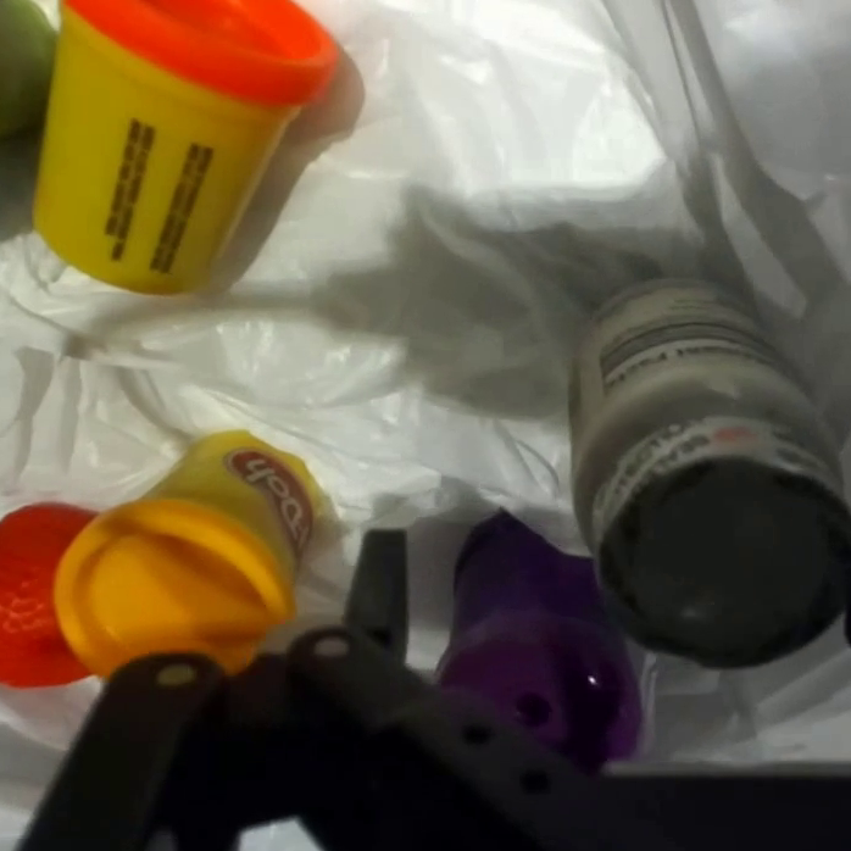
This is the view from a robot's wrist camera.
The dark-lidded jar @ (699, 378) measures 43 millimetres across.
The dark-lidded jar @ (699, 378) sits 150 millimetres from the camera.
